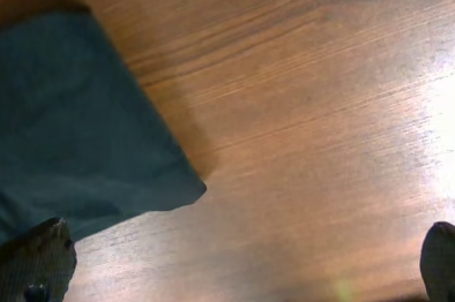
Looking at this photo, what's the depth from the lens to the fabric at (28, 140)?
Its depth is about 30.2 cm.
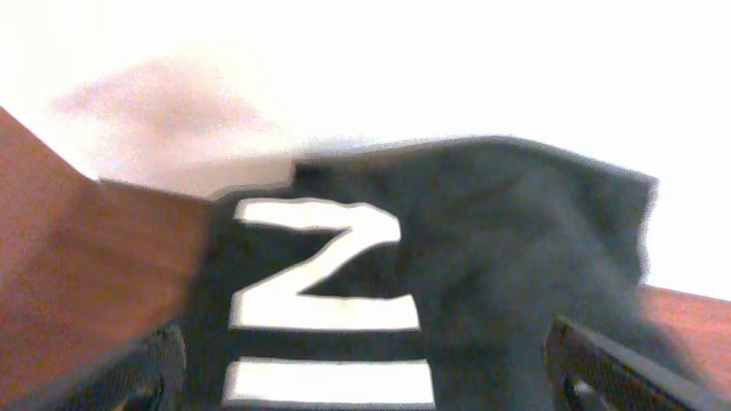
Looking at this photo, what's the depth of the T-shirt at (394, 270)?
Its depth is about 16.4 cm.
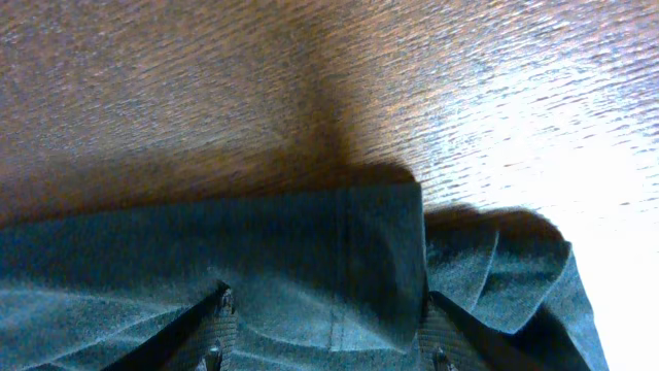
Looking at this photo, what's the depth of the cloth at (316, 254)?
Its depth is about 9.1 cm.
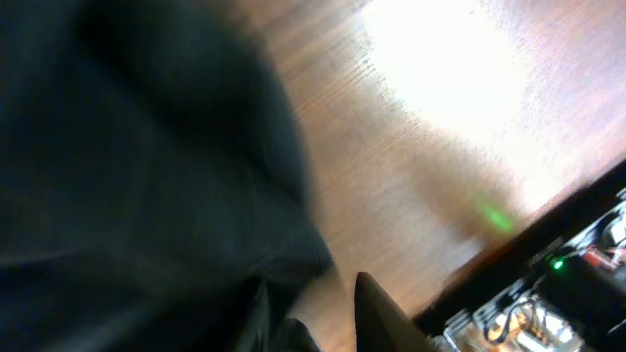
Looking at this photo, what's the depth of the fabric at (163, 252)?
Its depth is about 16.0 cm.
